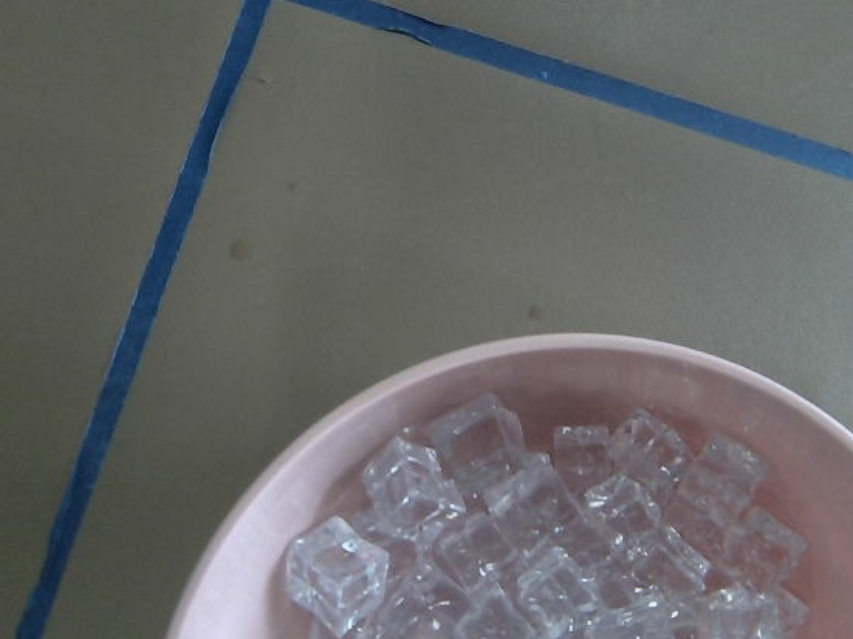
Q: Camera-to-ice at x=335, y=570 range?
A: 22 cm
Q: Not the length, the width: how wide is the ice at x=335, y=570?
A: 3 cm
